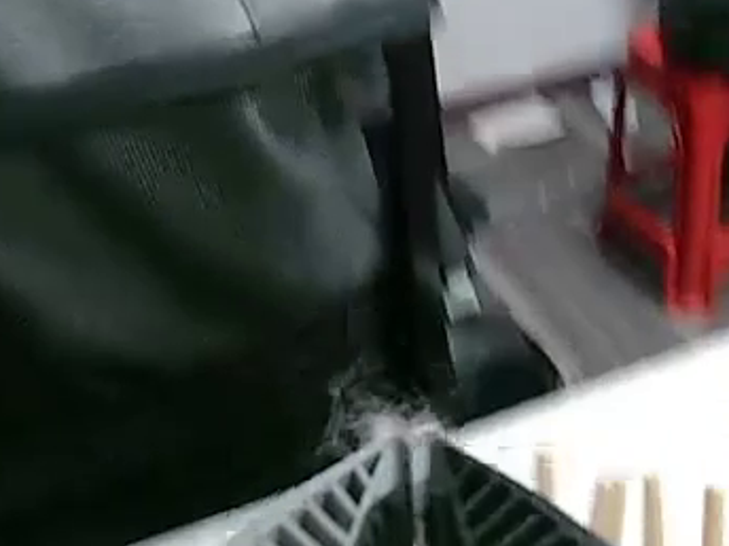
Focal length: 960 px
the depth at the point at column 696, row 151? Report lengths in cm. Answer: 128.6
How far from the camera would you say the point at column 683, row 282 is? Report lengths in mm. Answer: 1411
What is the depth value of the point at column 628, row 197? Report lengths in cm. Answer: 153.9
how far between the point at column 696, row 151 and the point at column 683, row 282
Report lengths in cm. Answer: 22.1
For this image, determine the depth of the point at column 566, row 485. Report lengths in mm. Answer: 404
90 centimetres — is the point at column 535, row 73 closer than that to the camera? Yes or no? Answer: no
